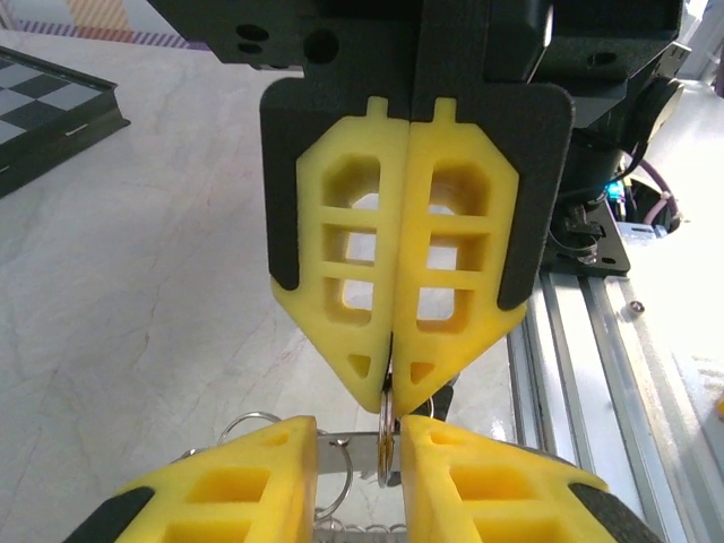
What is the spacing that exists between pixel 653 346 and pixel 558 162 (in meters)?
0.291

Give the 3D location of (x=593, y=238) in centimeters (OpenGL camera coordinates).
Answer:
(18.7, 2.7, -34.8)

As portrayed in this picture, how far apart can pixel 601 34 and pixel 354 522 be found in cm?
22.4

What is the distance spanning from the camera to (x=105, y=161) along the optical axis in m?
0.415

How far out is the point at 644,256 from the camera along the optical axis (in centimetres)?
36.1

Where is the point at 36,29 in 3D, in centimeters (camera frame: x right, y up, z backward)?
(-49.3, 37.6, -68.0)

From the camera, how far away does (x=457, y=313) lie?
92 millimetres

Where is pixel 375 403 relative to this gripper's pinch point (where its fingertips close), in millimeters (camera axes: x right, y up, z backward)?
(3, 7, -3)

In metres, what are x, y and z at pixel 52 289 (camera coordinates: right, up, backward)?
(-0.214, -0.011, -0.311)

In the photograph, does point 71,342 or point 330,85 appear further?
point 71,342

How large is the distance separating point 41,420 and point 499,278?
0.904 feet

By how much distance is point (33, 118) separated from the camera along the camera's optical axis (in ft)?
1.262

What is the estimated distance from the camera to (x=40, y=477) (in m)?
0.228

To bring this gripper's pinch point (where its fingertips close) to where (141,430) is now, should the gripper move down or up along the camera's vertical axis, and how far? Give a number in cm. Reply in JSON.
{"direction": "down", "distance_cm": 5.3}

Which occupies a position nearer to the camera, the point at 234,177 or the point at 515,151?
the point at 515,151

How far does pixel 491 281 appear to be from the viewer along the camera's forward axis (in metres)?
0.082

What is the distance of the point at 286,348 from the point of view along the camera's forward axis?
0.942 feet

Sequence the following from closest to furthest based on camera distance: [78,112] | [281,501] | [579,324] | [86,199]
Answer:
[281,501]
[579,324]
[86,199]
[78,112]

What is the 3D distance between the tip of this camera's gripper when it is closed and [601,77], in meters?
0.101

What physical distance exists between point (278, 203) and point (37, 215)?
0.374 metres

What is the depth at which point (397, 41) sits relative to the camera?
7.3 cm

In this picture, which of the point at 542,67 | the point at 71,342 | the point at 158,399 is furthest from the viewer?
the point at 71,342

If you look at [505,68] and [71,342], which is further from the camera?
[71,342]

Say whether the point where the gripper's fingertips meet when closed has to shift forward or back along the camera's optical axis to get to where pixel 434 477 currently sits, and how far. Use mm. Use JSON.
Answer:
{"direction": "back", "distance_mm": 26}

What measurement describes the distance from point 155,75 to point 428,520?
607mm

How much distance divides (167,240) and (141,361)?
0.359 ft

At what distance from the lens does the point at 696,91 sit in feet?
1.899
